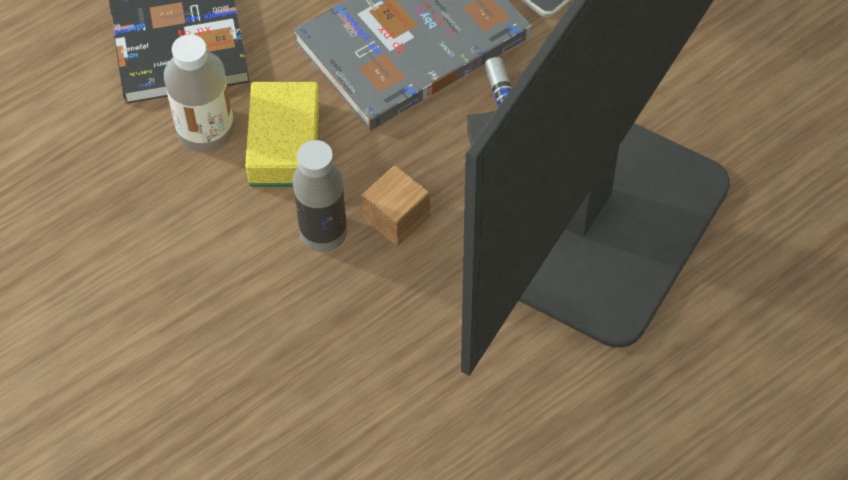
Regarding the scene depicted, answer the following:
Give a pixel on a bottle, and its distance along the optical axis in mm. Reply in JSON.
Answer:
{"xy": [198, 95], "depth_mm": 1554}

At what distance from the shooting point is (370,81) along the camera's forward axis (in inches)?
64.81

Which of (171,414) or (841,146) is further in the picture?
(841,146)

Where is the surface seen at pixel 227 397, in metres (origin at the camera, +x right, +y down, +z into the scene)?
(-0.171, 0.137, 1.498)

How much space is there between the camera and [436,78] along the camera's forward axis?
164.7cm

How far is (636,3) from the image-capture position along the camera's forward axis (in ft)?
4.230

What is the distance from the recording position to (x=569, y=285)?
1.541 metres

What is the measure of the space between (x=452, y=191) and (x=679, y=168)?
21.2cm

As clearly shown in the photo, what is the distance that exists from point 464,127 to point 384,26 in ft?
0.435

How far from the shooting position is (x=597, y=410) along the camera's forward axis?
1.489 m

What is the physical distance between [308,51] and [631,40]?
1.461ft

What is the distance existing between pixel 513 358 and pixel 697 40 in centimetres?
39.6

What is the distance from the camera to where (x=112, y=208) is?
1.598m

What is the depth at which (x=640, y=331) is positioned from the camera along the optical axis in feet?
4.976

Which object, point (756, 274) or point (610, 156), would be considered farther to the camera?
point (756, 274)

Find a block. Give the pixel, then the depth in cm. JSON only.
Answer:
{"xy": [396, 205], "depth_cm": 154.6}

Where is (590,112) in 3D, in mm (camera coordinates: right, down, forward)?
(127, -97, 1318)

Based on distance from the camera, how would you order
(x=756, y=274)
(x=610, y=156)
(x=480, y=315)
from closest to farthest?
(x=480, y=315)
(x=610, y=156)
(x=756, y=274)

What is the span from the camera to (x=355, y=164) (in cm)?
162.1
